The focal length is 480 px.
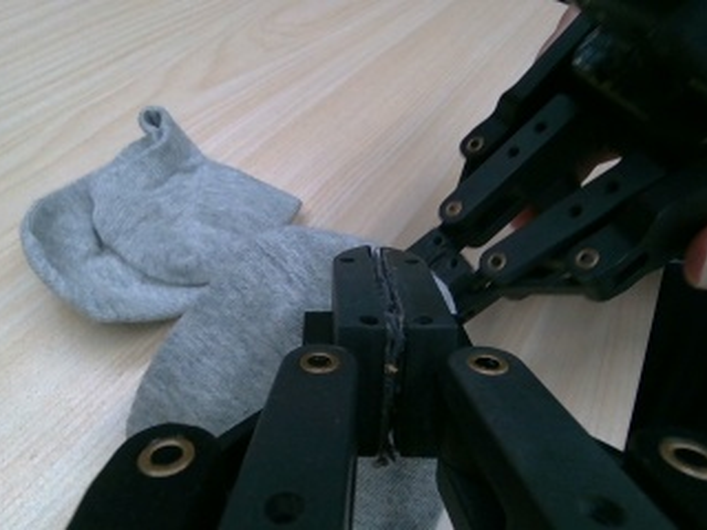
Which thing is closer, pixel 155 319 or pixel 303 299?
pixel 303 299

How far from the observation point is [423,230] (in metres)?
0.216

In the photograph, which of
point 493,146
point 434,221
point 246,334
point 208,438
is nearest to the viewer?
point 208,438

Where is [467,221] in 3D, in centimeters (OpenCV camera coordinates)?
(3.4, -1.3, 14.7)

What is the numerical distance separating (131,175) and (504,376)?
167 mm

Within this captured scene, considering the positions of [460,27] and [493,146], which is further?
[460,27]

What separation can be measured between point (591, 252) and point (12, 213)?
0.206 m

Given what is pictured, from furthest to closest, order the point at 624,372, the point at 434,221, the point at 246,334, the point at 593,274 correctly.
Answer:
the point at 434,221
the point at 624,372
the point at 593,274
the point at 246,334

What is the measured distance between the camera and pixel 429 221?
220 millimetres

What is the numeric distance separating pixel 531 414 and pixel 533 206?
4.17 inches

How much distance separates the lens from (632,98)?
0.401ft

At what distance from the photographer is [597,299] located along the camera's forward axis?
0.421 feet

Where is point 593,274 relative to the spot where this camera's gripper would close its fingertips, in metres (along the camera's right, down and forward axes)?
(0.054, -0.005, 0.007)

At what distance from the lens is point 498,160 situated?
14.6cm

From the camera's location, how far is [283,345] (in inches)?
3.87

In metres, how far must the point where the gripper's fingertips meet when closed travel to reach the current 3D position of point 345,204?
0.110

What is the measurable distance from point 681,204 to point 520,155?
0.044 metres

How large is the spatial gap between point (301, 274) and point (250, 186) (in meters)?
0.102

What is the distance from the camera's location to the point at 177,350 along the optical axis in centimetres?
10.4

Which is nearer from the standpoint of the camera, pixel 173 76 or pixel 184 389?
pixel 184 389

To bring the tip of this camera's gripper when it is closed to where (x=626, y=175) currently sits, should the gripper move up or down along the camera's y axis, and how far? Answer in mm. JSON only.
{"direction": "up", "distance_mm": 30}

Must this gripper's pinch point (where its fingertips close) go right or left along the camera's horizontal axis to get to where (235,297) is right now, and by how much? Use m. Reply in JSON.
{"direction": "left", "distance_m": 0.031}

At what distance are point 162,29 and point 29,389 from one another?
229mm

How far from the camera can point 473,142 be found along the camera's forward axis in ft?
0.516

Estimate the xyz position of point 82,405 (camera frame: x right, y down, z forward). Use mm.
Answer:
(-84, 44, 145)

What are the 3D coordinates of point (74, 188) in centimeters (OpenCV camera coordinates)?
(-10.8, -2.9, 18.1)

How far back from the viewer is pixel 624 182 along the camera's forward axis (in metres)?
0.124
